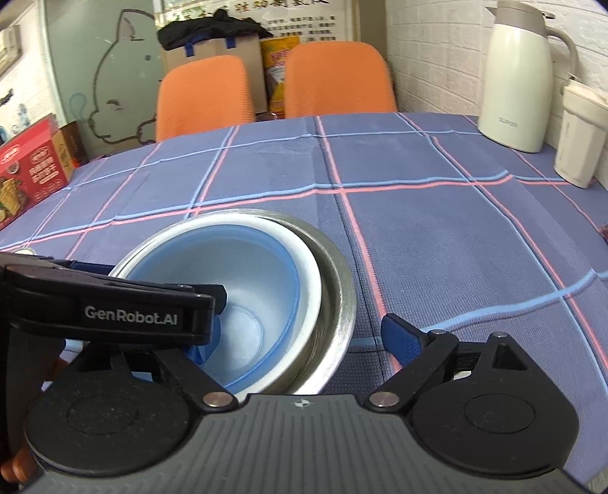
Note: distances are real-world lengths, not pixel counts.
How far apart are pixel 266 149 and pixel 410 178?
0.654 feet

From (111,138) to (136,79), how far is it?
0.404 meters

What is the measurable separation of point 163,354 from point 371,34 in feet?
4.822

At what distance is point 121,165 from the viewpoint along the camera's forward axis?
16.92 inches

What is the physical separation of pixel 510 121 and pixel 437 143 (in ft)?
0.471

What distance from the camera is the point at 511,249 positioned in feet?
0.620

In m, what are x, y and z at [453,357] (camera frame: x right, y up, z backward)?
(0.049, -0.036, -0.079)

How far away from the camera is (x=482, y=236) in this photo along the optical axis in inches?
8.02

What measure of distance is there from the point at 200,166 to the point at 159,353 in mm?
334

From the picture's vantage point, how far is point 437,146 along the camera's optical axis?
0.350m

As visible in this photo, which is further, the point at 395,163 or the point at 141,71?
the point at 141,71

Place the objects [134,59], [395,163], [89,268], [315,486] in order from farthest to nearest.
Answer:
[134,59], [395,163], [89,268], [315,486]

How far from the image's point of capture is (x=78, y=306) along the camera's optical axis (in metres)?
0.066

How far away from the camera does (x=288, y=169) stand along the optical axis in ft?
1.048

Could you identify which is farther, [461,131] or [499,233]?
[461,131]

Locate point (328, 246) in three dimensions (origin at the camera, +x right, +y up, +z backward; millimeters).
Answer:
(12, 1, -137)

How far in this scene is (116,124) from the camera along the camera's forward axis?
50.14 inches

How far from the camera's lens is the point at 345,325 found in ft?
0.366

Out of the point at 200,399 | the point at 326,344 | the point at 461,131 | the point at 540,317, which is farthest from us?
the point at 461,131

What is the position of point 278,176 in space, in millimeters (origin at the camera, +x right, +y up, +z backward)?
(-28, 80, -309)

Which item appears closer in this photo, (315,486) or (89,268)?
(315,486)

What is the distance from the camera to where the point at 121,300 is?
0.238ft

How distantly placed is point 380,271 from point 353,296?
0.235 feet
